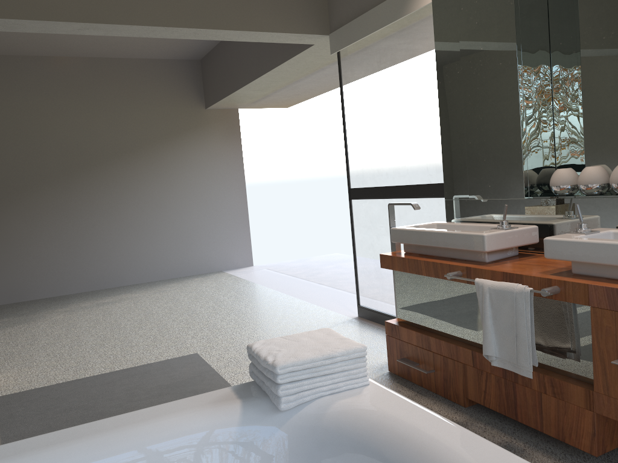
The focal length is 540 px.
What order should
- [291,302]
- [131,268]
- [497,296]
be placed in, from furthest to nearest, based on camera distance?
1. [131,268]
2. [291,302]
3. [497,296]

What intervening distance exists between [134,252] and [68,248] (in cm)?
82

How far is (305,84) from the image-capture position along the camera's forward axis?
6274mm

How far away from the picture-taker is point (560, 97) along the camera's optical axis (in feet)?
8.91

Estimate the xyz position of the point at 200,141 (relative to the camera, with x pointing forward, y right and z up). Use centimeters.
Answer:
(754, -153, 119)

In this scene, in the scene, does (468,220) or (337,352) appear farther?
(468,220)

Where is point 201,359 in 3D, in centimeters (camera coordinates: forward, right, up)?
(373, -75, -93)

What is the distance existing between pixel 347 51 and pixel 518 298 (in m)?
8.85

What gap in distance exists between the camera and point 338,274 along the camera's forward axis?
6.65 meters

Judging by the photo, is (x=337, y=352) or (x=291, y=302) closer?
(x=337, y=352)

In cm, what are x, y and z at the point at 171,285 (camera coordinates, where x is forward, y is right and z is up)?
(687, -177, -76)

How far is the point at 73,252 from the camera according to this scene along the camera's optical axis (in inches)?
270

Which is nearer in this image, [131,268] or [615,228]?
[615,228]

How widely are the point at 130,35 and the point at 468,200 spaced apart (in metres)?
2.62

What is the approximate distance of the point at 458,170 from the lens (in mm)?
3126

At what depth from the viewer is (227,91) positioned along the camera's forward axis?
662cm

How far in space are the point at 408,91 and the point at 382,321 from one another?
9.82ft

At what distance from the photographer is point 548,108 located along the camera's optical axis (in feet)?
9.02

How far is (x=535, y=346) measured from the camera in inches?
82.5

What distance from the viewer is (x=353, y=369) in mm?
1671

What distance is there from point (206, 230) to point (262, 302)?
101 inches

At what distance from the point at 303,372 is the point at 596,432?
3.89 ft

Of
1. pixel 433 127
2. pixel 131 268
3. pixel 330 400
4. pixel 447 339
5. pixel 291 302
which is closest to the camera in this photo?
pixel 330 400
